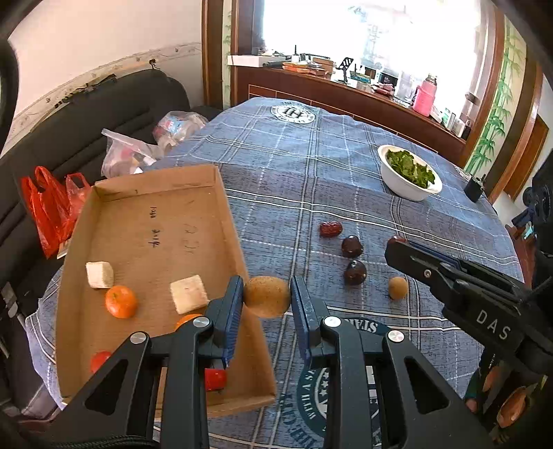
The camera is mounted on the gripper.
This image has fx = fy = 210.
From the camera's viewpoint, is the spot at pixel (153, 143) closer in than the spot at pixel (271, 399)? no
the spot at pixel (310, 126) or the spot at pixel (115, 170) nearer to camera the spot at pixel (310, 126)
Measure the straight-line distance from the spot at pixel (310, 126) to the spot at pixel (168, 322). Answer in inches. 20.4 in
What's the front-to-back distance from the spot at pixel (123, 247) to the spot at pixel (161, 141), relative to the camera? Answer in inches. 24.0 in
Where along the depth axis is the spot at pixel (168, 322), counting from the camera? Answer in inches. 7.0 in
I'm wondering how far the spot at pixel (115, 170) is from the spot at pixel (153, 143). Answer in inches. 10.9 in
